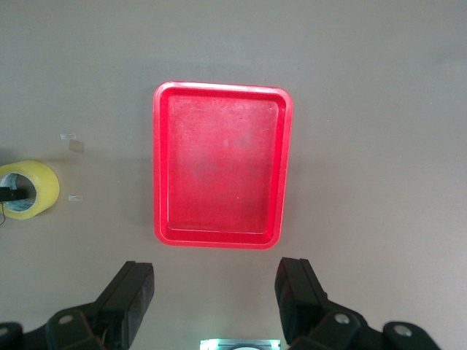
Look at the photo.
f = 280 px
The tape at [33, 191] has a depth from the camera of 59.3 cm.
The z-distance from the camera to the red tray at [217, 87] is 53.2 cm.
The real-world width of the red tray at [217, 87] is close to 26.5 cm.
